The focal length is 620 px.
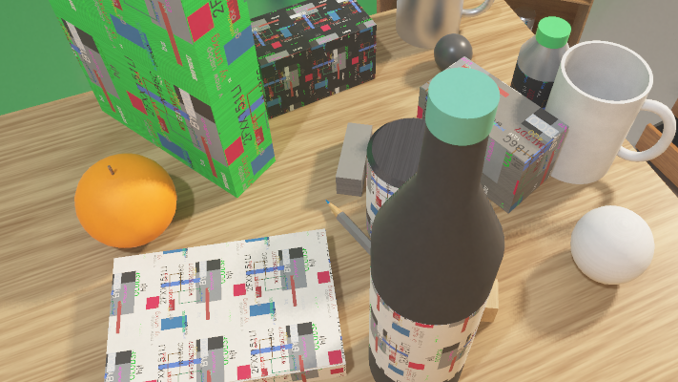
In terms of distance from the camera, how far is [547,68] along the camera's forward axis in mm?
579

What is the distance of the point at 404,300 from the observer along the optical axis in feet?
1.135

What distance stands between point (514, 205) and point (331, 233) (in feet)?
0.568

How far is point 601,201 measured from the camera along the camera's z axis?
0.586 meters

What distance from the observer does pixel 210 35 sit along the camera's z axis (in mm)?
456

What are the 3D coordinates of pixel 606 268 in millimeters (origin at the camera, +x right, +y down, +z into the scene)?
(216, 63, 496)

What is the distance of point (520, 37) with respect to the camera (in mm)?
725

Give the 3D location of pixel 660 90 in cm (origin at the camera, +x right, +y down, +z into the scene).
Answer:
(95.4, -29.8, 180.2)

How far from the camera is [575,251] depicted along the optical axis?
0.516 metres

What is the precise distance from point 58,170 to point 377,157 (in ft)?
1.104

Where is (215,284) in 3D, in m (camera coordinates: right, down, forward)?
(-0.101, 0.076, 0.520)

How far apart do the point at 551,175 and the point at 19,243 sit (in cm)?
50.2

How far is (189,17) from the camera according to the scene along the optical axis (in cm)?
43.0

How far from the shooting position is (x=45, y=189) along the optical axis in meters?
0.615

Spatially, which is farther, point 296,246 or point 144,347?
point 296,246

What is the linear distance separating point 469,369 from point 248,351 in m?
0.175

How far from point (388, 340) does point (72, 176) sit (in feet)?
1.249

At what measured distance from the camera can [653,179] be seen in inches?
23.60

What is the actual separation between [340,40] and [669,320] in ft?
1.294
